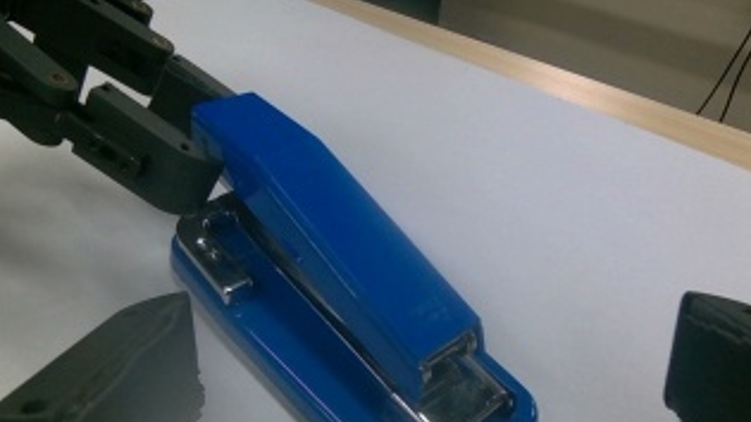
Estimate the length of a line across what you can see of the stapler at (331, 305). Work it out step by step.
True span ≈ 5.6 cm
Endpoints: (260, 370), (407, 237)
Span in pixels = √((407 − 260)² + (370 − 237)²) = 198 px
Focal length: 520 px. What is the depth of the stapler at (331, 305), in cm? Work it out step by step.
Distance from the camera = focal length × true span / span in pixels = 520 × 5.6 / 198 = 14.7 cm
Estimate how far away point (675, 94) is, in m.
1.226
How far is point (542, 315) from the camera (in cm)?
17.9
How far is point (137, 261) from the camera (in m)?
0.192
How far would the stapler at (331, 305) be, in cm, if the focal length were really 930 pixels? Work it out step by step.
Distance from the camera = focal length × true span / span in pixels = 930 × 5.6 / 198 = 26.3 cm
